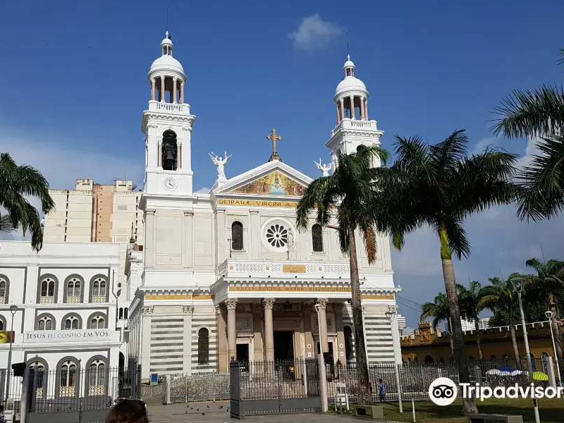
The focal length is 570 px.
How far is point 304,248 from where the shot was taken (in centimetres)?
4392

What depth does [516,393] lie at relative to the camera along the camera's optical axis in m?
24.6

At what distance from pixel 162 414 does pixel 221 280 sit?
1244cm

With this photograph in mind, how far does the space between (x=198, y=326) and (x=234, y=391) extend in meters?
16.9

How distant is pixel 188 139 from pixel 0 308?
60.6 ft

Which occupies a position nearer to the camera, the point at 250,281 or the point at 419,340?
the point at 250,281

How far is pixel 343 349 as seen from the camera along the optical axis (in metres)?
42.1

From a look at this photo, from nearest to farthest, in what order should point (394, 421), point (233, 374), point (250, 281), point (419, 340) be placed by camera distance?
point (394, 421) < point (233, 374) < point (250, 281) < point (419, 340)

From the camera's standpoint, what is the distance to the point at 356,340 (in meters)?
26.2

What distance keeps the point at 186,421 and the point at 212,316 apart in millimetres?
18519

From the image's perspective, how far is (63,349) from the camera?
125 ft

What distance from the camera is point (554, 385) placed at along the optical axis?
24.0 metres

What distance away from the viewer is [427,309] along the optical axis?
59.4m

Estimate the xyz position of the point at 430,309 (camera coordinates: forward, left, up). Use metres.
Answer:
(58.95, -15.14, -9.97)

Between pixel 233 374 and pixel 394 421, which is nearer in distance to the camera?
pixel 394 421

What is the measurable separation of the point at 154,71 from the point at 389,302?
25341 millimetres

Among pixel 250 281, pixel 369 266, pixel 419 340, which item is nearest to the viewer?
pixel 250 281

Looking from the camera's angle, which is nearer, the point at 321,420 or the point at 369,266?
the point at 321,420

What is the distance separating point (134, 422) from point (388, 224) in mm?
21621

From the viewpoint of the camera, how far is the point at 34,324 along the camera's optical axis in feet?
137

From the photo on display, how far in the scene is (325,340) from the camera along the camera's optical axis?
122 ft

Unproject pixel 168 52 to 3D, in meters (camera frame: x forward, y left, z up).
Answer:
(45.91, 9.08, 12.76)

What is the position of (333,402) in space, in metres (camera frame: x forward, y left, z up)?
(27.21, -2.45, -9.02)
